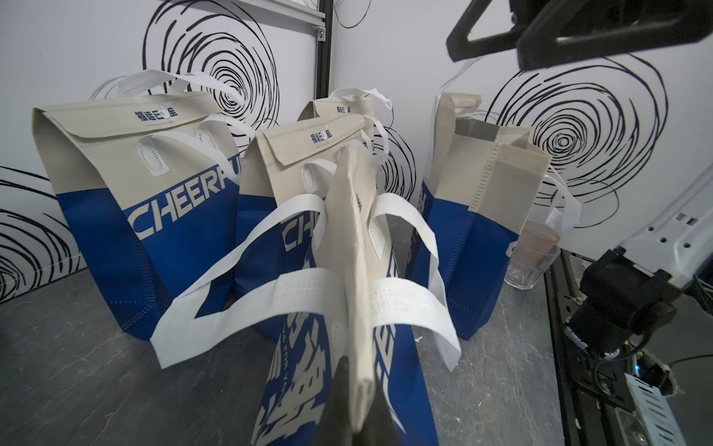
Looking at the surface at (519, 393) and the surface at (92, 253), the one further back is the surface at (519, 393).
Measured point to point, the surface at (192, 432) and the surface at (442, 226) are 362 mm apart.
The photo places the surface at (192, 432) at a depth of 258 mm.
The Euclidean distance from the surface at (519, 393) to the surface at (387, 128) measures 668 mm.
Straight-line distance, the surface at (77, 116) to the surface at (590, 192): 861 mm.
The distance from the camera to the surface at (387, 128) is 770 mm.
